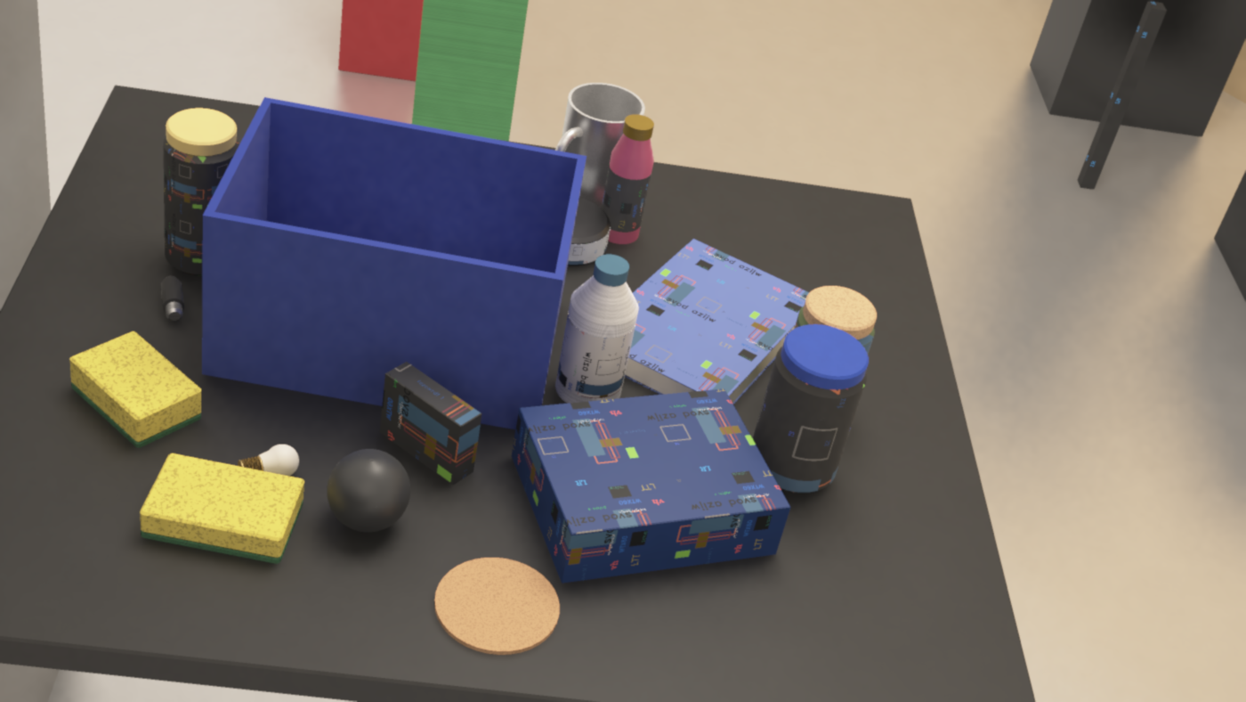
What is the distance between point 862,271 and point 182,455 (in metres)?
0.763

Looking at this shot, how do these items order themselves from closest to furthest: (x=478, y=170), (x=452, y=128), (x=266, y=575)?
(x=266, y=575), (x=478, y=170), (x=452, y=128)

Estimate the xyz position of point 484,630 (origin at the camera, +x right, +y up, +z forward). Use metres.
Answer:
(-0.107, -0.215, 1.256)

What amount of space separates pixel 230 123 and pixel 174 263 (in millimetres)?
149

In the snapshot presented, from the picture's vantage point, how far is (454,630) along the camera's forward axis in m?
1.251

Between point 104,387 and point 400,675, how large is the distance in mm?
369

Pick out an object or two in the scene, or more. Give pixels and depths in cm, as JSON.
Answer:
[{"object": "jar", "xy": [811, 406], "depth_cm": 137.7}, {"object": "bottle", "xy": [628, 179], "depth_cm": 165.5}]

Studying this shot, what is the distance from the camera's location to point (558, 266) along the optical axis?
136.0 cm

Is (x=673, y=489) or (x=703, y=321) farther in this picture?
(x=703, y=321)

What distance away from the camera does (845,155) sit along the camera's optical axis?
12.237 feet

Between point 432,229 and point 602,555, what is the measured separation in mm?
412

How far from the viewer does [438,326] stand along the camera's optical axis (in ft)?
4.546

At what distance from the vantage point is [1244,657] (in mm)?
2663

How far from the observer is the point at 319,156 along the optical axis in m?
1.518

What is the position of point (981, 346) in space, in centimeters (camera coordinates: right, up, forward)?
(71.0, 0.8, 322.6)

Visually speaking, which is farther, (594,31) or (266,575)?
(594,31)

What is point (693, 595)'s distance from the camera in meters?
1.326

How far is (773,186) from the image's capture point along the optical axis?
6.050ft
